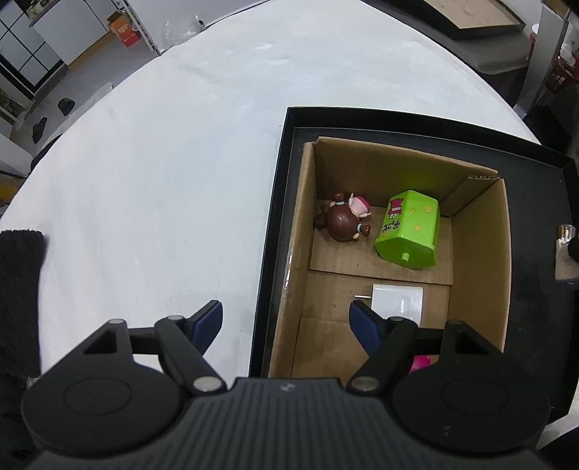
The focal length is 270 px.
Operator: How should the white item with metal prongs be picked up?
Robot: Grip it by its white body and avoid pressing on the thin metal prongs.
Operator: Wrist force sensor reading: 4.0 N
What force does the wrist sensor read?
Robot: 4.0 N
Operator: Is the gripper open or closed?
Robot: It is open.
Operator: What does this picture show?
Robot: A black gripper is over an open cardboard box holding a small brown figure, a green item, a white plug-like item and something pink, next to a white-covered surface.
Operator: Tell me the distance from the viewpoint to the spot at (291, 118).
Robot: Roughly 25.8 centimeters
